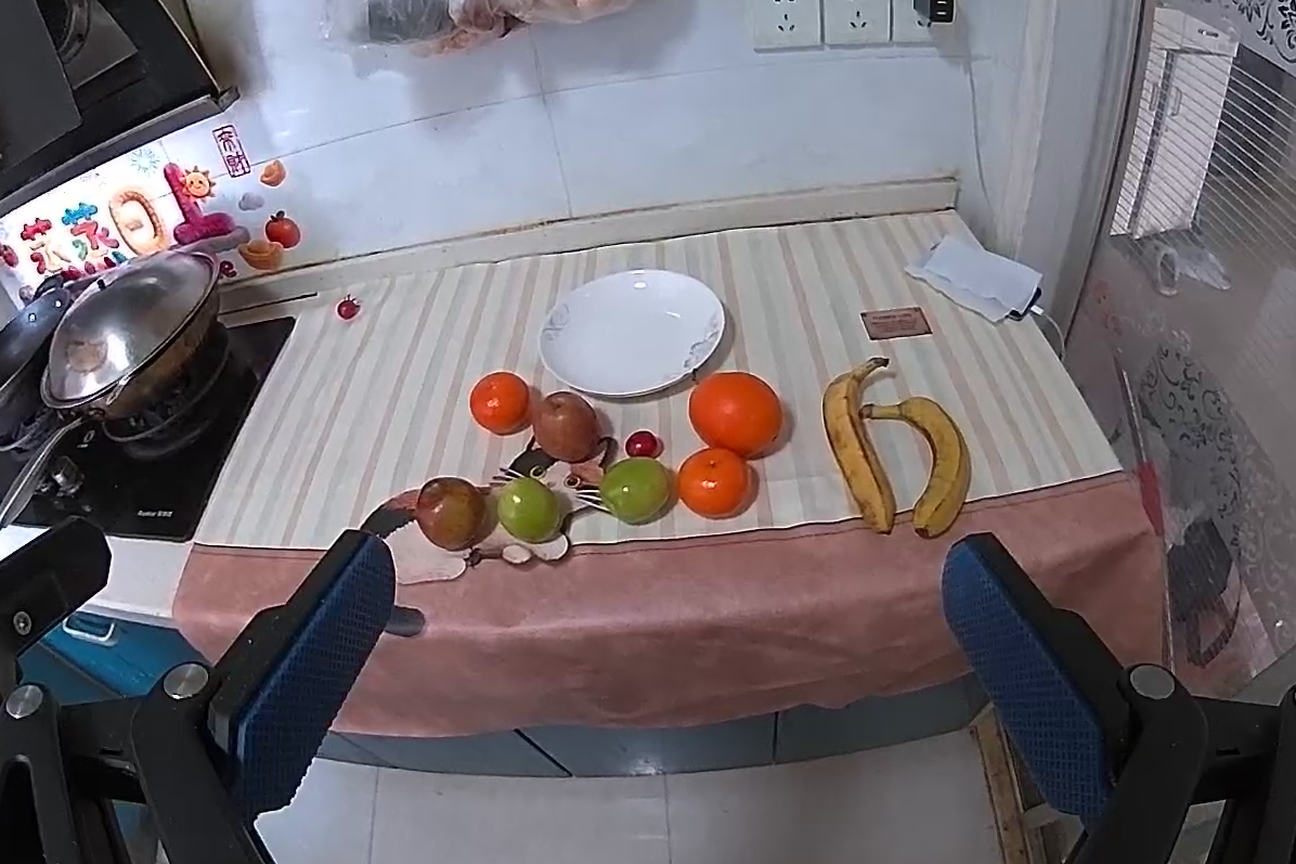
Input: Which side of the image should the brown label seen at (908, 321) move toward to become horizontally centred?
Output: left
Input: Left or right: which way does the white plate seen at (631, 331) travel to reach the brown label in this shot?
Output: right
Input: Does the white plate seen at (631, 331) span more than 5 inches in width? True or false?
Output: true
